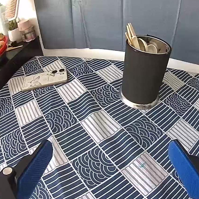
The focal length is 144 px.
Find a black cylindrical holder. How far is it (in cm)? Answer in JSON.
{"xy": [144, 74], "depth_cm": 30.8}
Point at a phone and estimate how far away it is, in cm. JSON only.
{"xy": [44, 80], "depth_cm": 44.0}
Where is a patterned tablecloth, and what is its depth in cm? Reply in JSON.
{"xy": [86, 135], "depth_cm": 32.3}
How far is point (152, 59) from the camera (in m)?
0.278
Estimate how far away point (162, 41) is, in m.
0.322
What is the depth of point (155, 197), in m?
0.224
